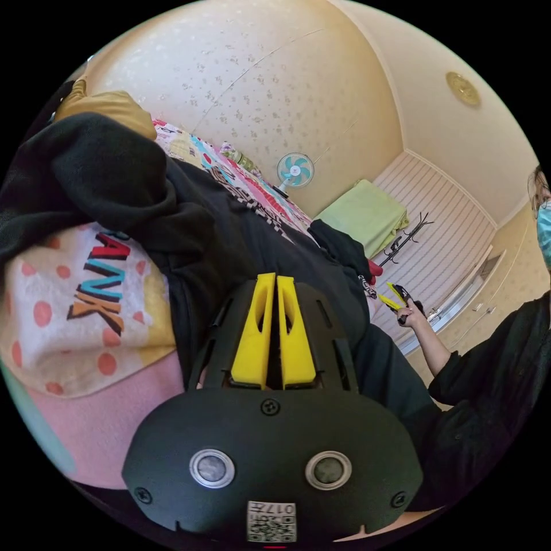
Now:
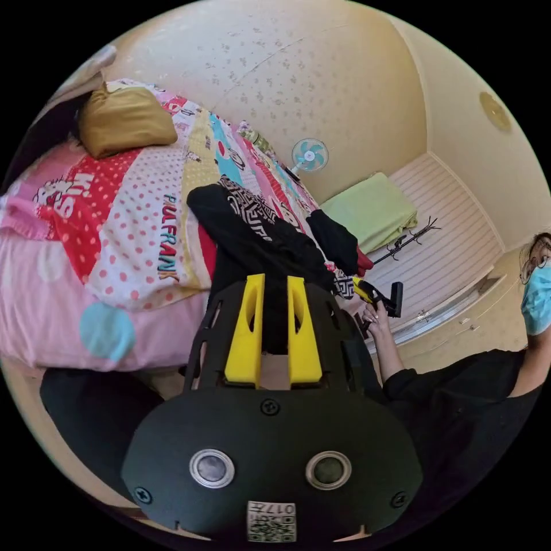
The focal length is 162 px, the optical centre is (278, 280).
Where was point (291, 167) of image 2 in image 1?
[279, 185]
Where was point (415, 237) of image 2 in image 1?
[411, 236]
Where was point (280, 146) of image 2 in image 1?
[264, 164]
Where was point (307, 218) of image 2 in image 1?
[308, 230]
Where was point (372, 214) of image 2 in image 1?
[364, 221]
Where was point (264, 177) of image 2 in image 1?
[257, 190]
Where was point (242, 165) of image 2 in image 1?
[232, 175]
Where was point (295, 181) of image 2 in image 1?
[284, 197]
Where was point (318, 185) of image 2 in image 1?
[307, 200]
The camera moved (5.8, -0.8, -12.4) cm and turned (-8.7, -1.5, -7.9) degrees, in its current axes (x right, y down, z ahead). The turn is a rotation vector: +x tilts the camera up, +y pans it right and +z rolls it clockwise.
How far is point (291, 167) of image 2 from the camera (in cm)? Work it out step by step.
In image 1: (279, 185)
Lens distortion: too large to triangulate
Depth by eye ≈ 164.9 cm
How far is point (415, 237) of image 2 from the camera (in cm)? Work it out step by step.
In image 1: (411, 236)
Lens distortion: too large to triangulate
Depth by eye ≈ 186.8 cm
